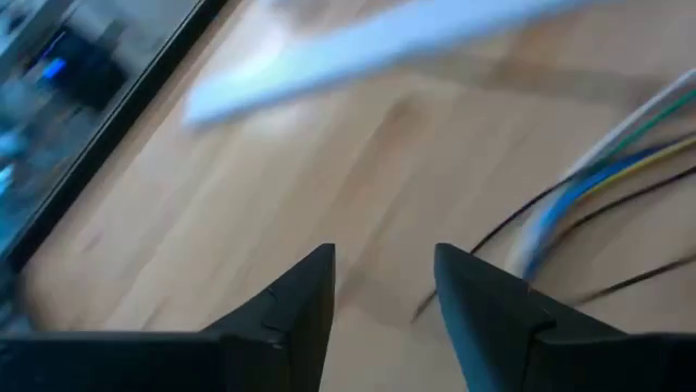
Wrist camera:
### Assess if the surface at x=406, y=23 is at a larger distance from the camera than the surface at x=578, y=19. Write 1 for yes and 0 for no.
1

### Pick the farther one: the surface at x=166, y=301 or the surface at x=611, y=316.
The surface at x=166, y=301

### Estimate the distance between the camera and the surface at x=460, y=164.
21.4 cm

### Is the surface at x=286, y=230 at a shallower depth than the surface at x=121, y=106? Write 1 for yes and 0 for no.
1

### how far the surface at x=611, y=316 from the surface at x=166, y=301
29.6 cm

